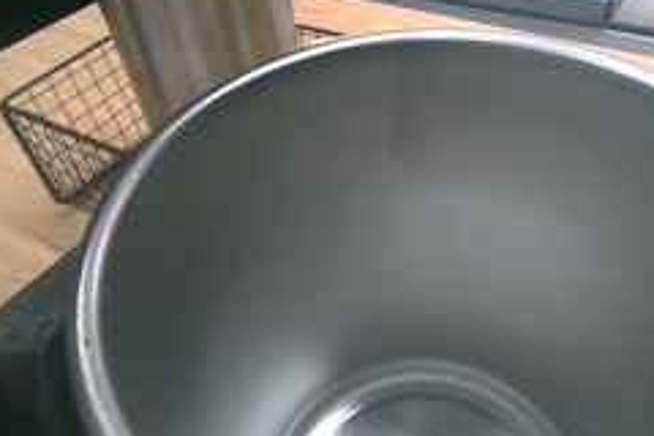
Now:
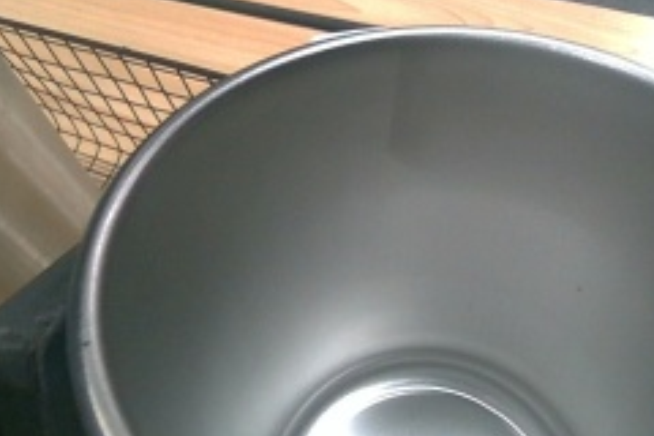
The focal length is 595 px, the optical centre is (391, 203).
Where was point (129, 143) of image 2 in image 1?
hidden
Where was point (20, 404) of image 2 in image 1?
on the gripper
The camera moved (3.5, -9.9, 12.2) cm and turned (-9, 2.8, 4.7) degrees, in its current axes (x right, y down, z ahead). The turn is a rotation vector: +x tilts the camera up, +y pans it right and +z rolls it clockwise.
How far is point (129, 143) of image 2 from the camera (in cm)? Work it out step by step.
Same point in image 1: hidden, so can't triangulate
Estimated depth ≈ 29.5 cm
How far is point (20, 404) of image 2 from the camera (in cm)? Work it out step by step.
Same point in image 1: it moves with the camera, so can't triangulate
Estimated depth ≈ 6.2 cm
